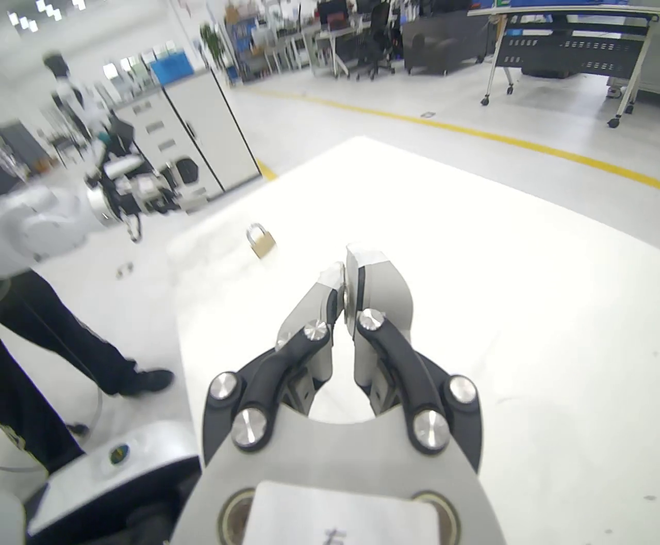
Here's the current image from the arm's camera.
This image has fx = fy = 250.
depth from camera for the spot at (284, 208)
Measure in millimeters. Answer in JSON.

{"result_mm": 552}

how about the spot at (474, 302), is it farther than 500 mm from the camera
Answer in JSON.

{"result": false}

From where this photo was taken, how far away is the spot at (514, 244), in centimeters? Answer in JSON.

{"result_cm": 33.9}

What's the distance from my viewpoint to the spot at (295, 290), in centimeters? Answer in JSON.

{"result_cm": 38.4}

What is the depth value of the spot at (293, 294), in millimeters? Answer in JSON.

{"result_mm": 380}

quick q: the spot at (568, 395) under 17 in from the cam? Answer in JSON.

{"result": true}

